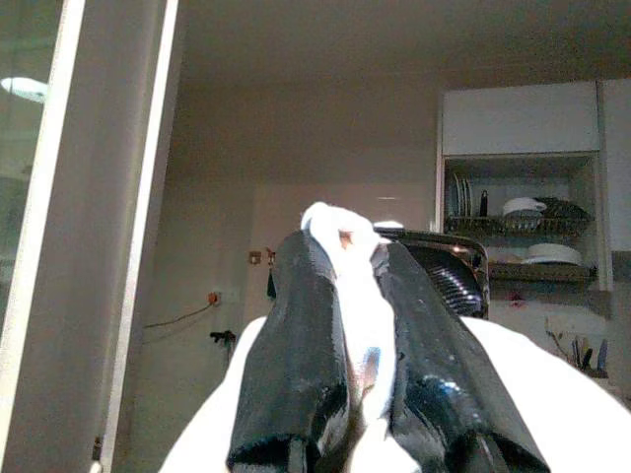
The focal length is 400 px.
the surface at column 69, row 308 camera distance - 21 inches
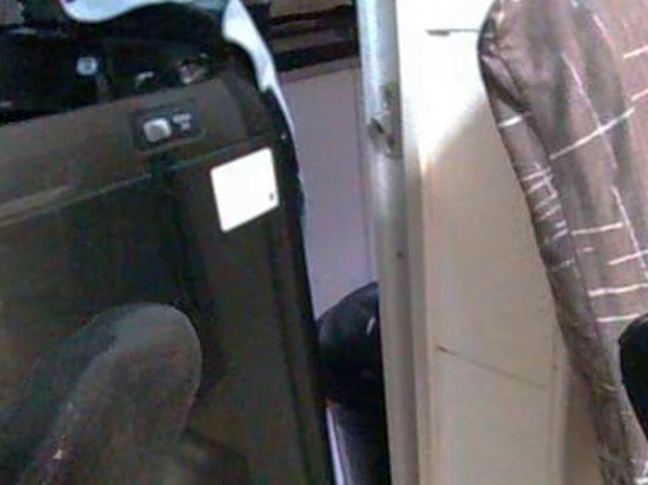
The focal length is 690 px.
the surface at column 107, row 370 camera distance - 3 inches
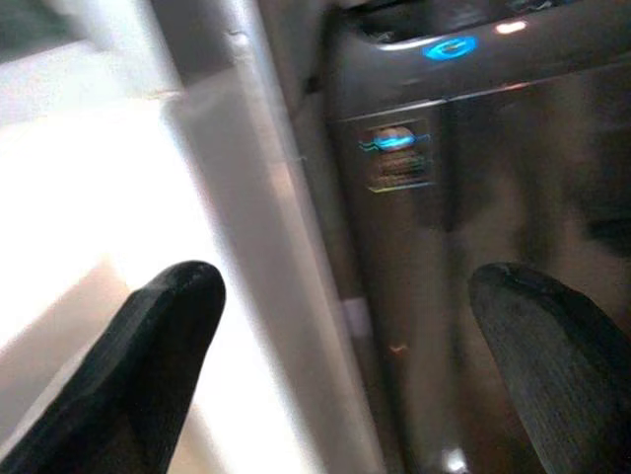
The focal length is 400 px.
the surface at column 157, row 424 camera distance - 3 inches
